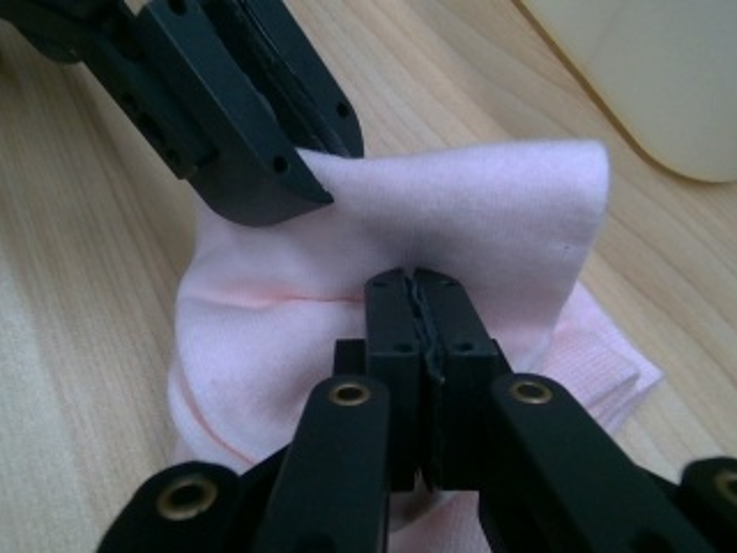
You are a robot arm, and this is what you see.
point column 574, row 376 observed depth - 113 millimeters
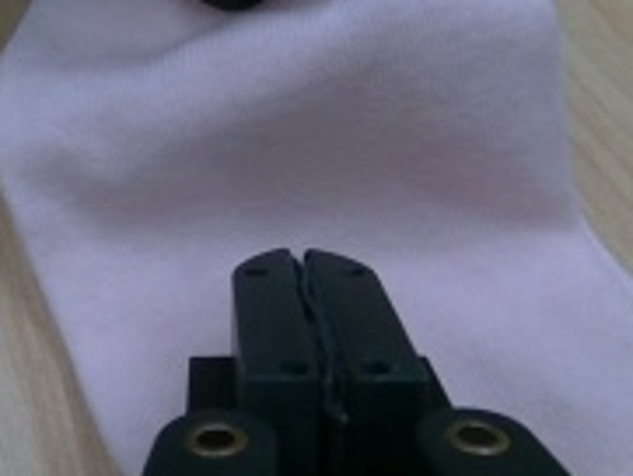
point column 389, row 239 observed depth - 110 millimeters
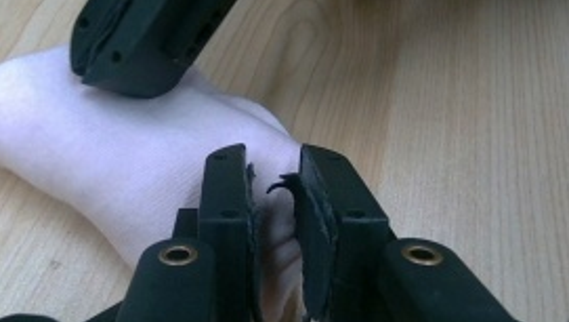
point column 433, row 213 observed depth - 131 millimeters
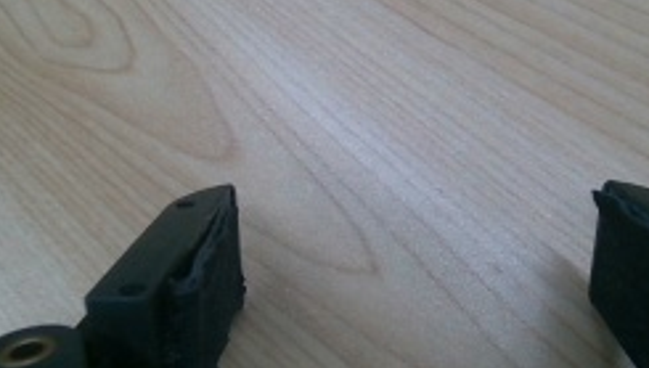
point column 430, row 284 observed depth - 106 millimeters
